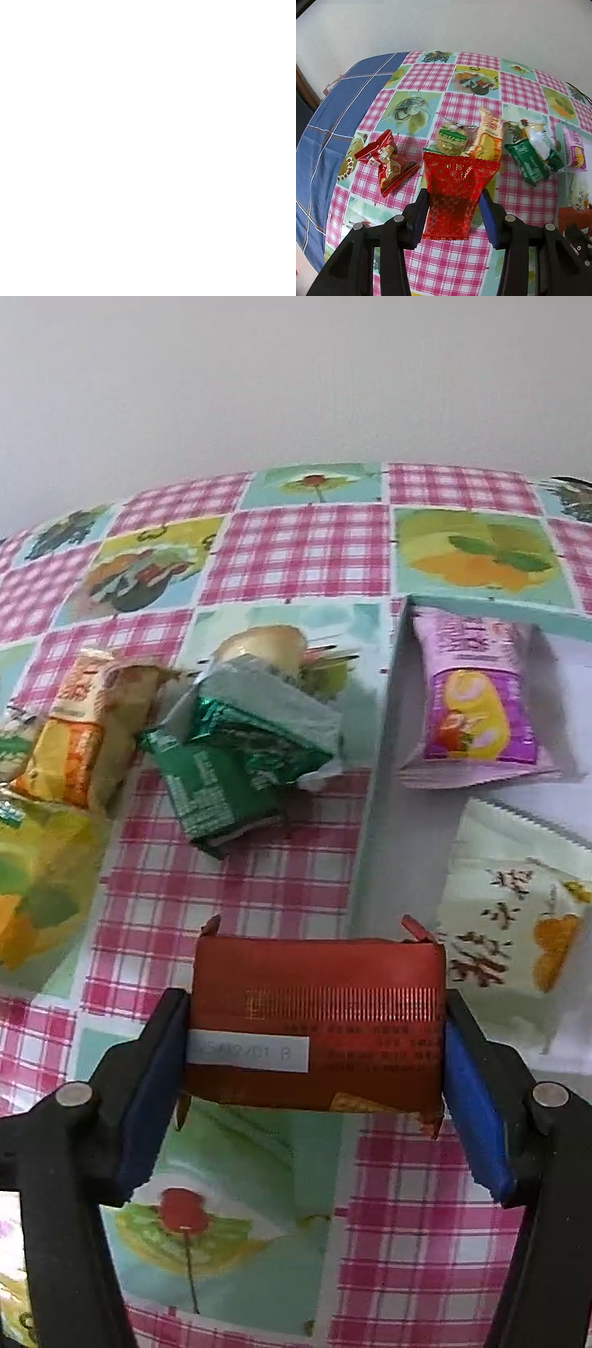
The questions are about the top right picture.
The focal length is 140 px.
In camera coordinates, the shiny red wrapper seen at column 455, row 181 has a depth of 10.4cm.
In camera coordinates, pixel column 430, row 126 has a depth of 24.8cm.
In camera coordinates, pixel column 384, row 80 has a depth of 33.3cm.
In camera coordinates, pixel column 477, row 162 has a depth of 10.1cm.
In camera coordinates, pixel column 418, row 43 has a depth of 37.7cm.
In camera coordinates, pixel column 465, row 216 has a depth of 11.2cm.
